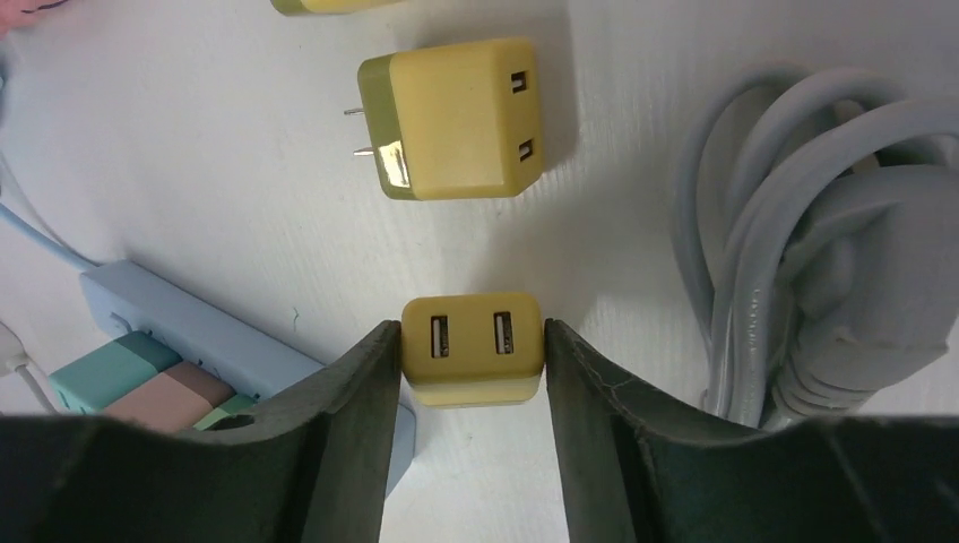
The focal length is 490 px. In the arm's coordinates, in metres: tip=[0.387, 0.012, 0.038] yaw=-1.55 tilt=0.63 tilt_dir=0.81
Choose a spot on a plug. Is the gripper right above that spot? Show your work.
Plug: pixel (450, 96)
Where the gripper would land: (471, 328)
Gap right in the picture: about -0.006 m
Gap up in the picture: about 0.067 m
Picture right, in the arm's axes = (cos(yaw), sin(yaw)) = (cos(-1.55), sin(-1.55)) = (0.021, -1.000)
Picture up, in the arm's axes = (-sin(yaw), cos(yaw)) = (1.000, 0.021)
Move = gap right * picture right + gap up * picture up = -0.006 * (0.021, -1.000) + 0.067 * (1.000, 0.021) = (0.067, 0.007) m
Target = tip + move = (0.387, 0.012) + (0.067, 0.007) = (0.454, 0.019) m
Distance to move = sqrt(0.067^2 + 0.007^2) = 0.067 m
Lined up (within 0.02 m)? 0.067 >= 0.02, so no
